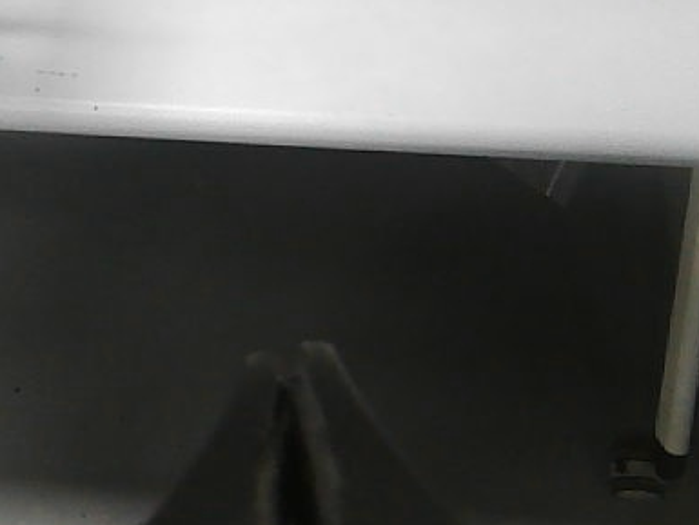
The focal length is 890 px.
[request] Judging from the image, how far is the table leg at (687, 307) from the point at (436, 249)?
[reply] 35.2 centimeters
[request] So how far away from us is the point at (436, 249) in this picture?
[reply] 122.0 centimeters
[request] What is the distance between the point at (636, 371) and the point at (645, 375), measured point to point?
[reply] 1.1 centimeters
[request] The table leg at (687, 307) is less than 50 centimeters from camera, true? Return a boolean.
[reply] False
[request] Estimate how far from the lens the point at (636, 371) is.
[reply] 117.0 centimeters
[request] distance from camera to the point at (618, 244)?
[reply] 123.9 centimeters
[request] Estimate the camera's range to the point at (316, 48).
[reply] 45.4 centimeters
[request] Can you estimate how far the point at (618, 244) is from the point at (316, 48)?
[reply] 87.3 centimeters
